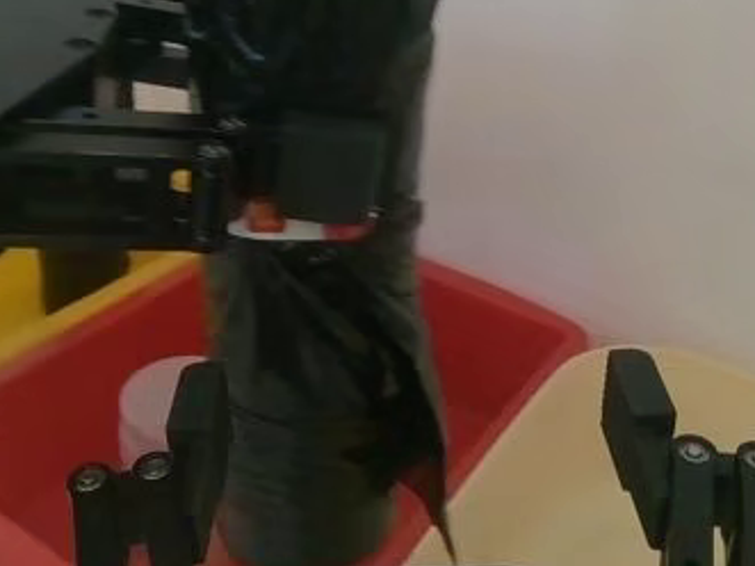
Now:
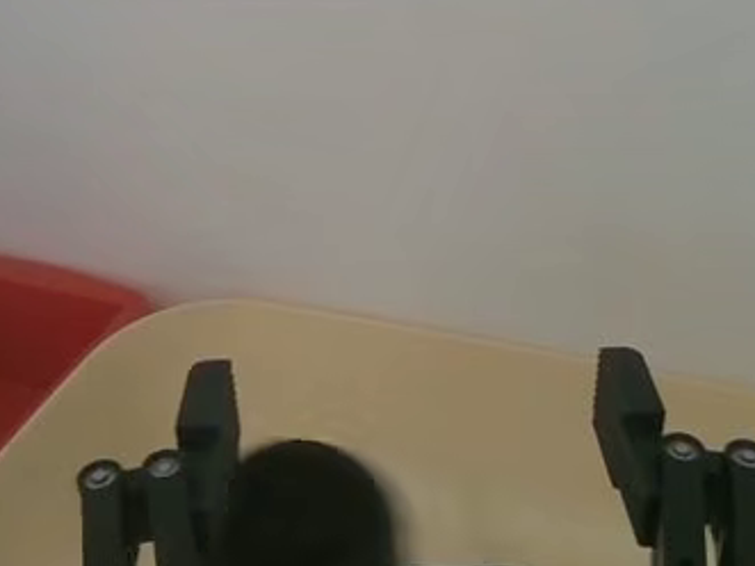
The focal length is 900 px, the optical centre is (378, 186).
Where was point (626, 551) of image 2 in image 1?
out of view
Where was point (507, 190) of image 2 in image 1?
out of view
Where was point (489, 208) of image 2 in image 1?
out of view
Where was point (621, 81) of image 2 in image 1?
out of view
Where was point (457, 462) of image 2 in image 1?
out of view
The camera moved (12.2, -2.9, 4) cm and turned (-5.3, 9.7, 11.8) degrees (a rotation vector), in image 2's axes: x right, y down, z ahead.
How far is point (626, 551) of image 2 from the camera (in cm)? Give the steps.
Same point in image 1: out of view, so can't triangulate
Depth ≈ 33.9 cm
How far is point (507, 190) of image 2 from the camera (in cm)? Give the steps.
Same point in image 1: out of view, so can't triangulate
Depth ≈ 32.7 cm
